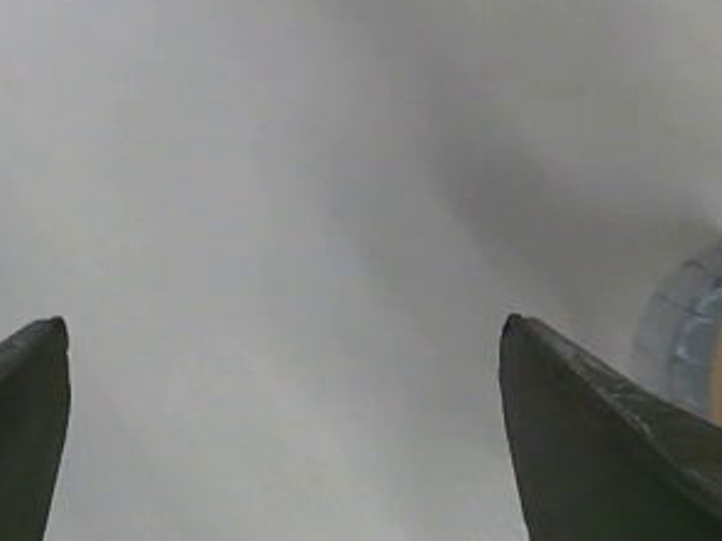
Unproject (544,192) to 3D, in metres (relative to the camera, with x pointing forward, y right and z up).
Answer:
(0.383, 0.072, 0.031)

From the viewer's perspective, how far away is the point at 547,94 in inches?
15.14

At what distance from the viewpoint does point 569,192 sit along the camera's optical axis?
15.11 inches

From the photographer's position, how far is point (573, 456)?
4.64 inches

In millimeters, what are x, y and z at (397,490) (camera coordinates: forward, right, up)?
(378, 14, -85)

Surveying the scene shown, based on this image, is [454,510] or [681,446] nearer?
[681,446]

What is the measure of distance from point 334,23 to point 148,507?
20.6 cm

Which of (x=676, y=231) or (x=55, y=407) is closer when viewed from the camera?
(x=55, y=407)

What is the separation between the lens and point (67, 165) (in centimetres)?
37.7

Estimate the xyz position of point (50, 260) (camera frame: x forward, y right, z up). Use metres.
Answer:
(0.375, -0.124, 0.004)

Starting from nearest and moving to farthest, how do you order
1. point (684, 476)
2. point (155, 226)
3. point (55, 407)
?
point (684, 476)
point (55, 407)
point (155, 226)

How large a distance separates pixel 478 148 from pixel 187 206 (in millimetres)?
118

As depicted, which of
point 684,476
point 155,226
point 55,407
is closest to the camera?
point 684,476

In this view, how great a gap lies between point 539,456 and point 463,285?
248mm

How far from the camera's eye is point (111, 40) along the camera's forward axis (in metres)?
0.379

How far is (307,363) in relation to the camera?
0.378 metres

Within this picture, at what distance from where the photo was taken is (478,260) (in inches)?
15.02

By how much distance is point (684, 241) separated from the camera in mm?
385

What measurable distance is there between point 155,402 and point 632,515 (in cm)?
29.9

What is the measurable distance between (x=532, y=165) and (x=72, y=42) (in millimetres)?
191

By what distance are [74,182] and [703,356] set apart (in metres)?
0.240

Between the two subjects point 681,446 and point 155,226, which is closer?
point 681,446

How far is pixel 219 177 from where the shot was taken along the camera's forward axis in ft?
1.242
